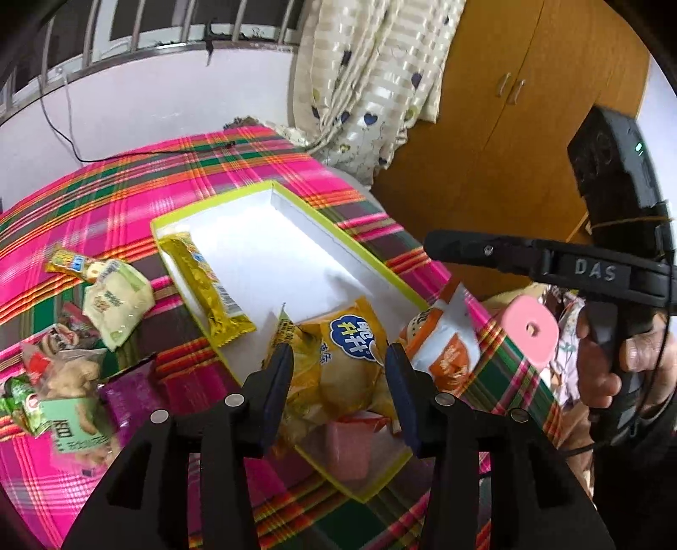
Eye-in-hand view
How far apart, point to point, are the long yellow bar at pixel (x=207, y=287) and the pink stool at pixel (x=529, y=330)? I need it in centimeters. Format: JSON
Answer:
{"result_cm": 69.8}
What's the z-distance of the purple packet at pixel (x=131, y=397) from the camera? I need it in centimeters. Format: JSON
Answer:
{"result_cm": 10.8}
Using depth, how far is the orange-and-white bag at pixel (x=444, y=342) from the spot at (x=243, y=144)? I need it in centimeters. Format: JSON
Answer:
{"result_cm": 48.1}
The blue logo at pixel (x=354, y=336) and the purple packet at pixel (x=131, y=397): distance? I need it in centimeters. Format: JSON
Answer:
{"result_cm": 14.5}
How distant is the spot at (x=364, y=362) from the pale green packet at pixel (x=116, y=300)? I need it in centimeters. Format: JSON
Answer:
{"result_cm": 19.3}
what depth is the orange-and-white bag at pixel (x=444, y=342) at
I need it in centimeters. Format: JSON
Answer:
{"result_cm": 13.4}
